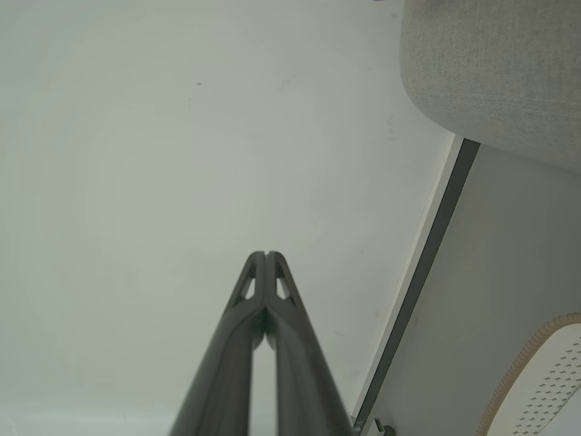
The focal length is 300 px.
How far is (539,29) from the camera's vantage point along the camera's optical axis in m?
0.180

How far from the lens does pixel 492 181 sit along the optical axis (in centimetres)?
63.7

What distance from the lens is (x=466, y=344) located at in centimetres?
64.3

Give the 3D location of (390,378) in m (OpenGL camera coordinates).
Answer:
(0.309, -0.500, -0.899)

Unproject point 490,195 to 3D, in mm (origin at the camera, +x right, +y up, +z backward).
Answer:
(412, 46, -638)

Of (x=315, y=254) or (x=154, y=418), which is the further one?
(x=154, y=418)

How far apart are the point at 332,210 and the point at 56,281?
2.266ft

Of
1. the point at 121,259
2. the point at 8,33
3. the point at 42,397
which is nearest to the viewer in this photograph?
the point at 8,33

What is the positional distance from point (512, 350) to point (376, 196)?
0.389 meters

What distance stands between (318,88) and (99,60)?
402 mm

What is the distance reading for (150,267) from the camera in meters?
0.683

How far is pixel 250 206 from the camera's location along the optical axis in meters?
0.656

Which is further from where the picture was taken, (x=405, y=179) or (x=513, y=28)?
(x=405, y=179)

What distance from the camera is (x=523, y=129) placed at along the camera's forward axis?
0.229 m

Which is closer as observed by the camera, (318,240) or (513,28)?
(513,28)

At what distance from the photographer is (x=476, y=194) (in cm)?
67.5

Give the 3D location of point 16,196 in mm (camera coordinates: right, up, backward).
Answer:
(-588, 49, -576)

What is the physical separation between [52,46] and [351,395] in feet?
3.828

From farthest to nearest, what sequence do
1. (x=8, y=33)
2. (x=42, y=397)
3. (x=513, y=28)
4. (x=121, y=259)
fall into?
(x=42, y=397)
(x=121, y=259)
(x=8, y=33)
(x=513, y=28)

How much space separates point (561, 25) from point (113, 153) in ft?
2.143

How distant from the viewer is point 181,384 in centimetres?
84.1

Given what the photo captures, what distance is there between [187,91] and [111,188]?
259 mm

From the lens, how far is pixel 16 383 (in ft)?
2.494
